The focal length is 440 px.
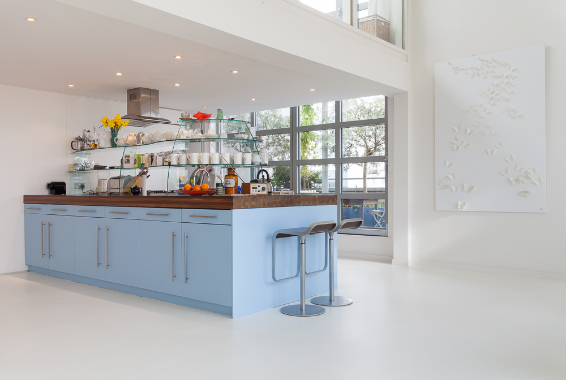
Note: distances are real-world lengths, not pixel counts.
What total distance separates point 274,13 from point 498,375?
336 cm

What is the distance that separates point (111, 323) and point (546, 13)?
5598 mm

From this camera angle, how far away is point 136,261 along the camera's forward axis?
13.8 feet

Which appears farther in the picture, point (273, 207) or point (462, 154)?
point (462, 154)

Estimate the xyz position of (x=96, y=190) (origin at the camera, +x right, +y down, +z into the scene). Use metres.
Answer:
(-2.45, 0.00, 5.79)

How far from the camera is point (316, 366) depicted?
251cm

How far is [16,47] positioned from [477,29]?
5278mm

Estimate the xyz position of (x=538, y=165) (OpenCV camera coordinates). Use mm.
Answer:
(2952, -278, 5098)

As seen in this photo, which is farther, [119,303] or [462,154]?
[462,154]

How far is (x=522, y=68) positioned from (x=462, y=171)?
137cm

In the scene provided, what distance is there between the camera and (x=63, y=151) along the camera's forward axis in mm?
6328

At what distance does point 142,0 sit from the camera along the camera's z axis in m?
3.02

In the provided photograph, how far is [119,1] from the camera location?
117 inches

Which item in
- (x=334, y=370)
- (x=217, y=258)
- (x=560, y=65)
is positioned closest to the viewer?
(x=334, y=370)

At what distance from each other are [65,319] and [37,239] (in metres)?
2.49

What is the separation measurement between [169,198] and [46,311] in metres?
1.41

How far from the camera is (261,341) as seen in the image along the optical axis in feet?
9.66

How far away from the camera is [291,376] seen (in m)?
2.37

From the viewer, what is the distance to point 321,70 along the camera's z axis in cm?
476

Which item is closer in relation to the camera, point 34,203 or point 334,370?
point 334,370

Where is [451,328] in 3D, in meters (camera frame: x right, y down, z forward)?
(1.22, 1.01, 3.20)

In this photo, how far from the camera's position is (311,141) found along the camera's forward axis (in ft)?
25.8

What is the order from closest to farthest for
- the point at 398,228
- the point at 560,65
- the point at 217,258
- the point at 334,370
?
the point at 334,370, the point at 217,258, the point at 560,65, the point at 398,228
